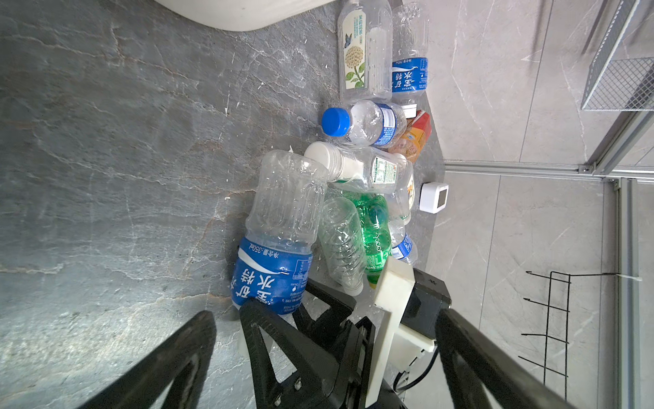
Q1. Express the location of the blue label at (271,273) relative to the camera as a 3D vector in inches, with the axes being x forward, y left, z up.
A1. (6.9, 1.7, -2.3)

